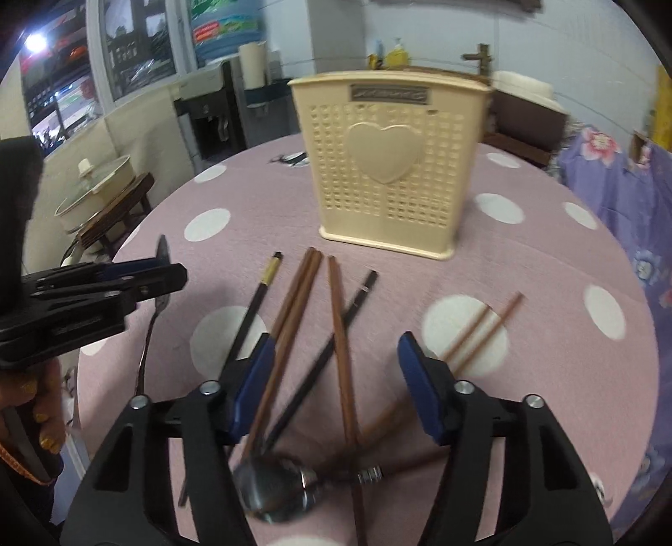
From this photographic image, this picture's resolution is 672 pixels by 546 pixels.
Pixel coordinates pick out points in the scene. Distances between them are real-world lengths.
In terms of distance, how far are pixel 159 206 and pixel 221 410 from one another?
44.7 centimetres

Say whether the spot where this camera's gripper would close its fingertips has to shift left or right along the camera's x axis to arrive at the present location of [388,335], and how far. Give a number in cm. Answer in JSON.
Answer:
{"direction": "right", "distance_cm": 3.6}

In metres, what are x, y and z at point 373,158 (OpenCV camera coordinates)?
(0.027, -0.084, 0.178)

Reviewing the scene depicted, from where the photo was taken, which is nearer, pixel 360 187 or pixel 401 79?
pixel 401 79

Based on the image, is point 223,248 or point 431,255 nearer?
point 431,255

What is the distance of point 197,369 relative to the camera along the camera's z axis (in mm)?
171

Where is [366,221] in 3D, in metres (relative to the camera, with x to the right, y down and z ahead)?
(0.027, -0.045, 0.229)

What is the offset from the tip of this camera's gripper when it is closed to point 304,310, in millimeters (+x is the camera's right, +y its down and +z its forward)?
(-27, -5, 73)

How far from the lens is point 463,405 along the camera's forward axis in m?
0.065

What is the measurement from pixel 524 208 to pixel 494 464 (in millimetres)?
312

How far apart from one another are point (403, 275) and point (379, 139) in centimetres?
11.4

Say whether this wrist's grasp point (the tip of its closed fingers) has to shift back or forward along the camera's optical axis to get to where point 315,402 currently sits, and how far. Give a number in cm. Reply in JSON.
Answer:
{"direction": "forward", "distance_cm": 2.2}

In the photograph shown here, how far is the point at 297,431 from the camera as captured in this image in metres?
0.138

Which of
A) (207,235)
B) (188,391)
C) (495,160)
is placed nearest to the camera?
(188,391)

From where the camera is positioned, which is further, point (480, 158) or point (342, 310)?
point (480, 158)

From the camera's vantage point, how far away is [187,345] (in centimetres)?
18.6

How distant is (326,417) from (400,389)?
0.051 meters

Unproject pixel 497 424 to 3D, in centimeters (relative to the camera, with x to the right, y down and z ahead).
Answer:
(5.1, 4.8, 5.9)

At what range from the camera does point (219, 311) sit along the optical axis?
0.686ft

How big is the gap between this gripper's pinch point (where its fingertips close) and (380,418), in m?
0.061

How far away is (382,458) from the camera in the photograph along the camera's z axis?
12.2 centimetres

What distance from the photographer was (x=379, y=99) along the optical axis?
0.466ft

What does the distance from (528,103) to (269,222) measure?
646 mm

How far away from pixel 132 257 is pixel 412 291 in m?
0.363

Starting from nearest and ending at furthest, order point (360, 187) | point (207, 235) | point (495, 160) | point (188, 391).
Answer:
point (188, 391)
point (360, 187)
point (207, 235)
point (495, 160)

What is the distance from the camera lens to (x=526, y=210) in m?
0.274

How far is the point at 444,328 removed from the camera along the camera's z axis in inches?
7.04
